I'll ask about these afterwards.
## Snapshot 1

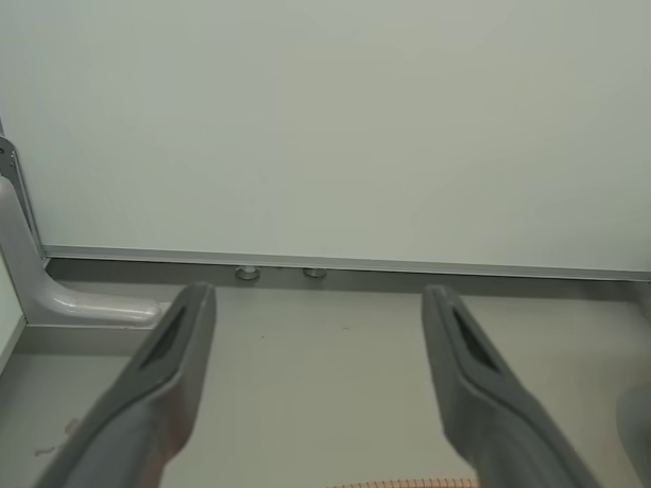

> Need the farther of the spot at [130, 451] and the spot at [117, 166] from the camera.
the spot at [117, 166]
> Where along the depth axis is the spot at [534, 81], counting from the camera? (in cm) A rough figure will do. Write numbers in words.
sixty-two centimetres
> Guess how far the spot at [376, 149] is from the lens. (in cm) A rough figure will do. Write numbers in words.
sixty-five centimetres
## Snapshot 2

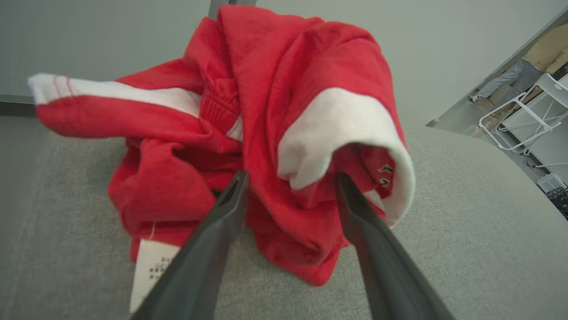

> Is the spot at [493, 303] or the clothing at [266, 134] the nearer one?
the clothing at [266, 134]
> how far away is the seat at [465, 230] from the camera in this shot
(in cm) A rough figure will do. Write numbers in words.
twenty-five centimetres
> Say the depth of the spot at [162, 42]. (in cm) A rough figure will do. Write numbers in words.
forty-three centimetres
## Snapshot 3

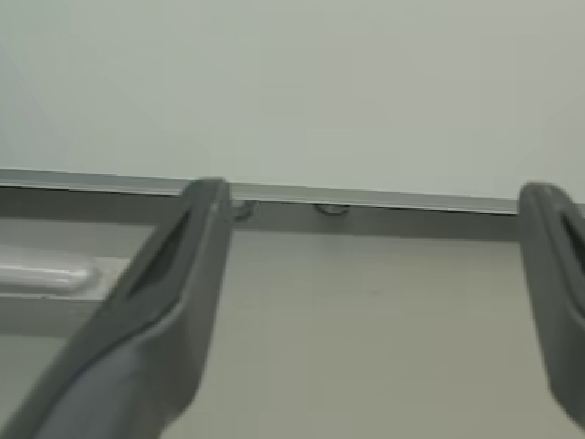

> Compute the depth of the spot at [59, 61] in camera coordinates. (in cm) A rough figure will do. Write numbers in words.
sixty centimetres
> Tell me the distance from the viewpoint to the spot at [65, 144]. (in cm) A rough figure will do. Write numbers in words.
sixty-six centimetres
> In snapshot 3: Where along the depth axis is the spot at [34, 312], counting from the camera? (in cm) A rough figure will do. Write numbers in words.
sixty-seven centimetres
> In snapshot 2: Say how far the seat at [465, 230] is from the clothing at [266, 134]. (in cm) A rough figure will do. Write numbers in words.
twenty-eight centimetres
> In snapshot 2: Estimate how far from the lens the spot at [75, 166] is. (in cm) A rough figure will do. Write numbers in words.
fifteen centimetres
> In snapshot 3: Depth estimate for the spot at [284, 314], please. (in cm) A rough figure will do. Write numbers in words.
sixty-nine centimetres
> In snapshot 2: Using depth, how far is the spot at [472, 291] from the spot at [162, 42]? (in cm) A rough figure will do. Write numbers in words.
sixty centimetres
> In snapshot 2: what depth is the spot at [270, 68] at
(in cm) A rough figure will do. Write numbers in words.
eleven centimetres
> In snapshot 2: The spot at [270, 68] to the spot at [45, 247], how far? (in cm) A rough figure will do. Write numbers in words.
seventeen centimetres
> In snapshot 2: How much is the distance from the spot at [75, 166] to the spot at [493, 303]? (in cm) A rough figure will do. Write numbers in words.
thirty-eight centimetres
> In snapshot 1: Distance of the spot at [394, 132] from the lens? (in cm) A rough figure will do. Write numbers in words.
sixty-four centimetres
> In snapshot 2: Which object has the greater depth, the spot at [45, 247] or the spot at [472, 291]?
the spot at [472, 291]
